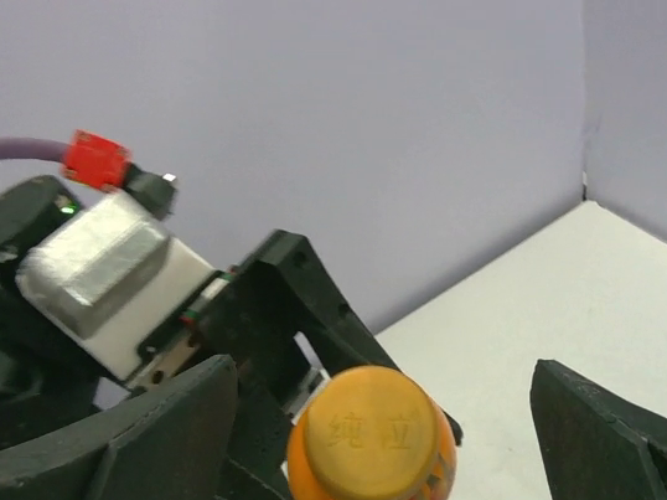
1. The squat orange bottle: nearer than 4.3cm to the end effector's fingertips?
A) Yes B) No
A)
